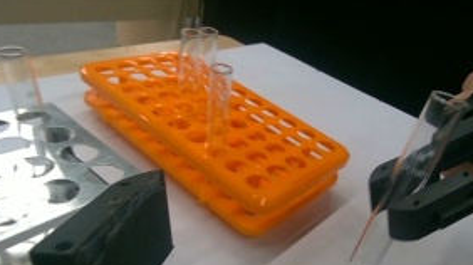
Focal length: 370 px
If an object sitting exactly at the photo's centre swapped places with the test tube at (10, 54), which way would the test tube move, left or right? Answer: Right
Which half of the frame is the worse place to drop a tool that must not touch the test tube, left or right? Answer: Left
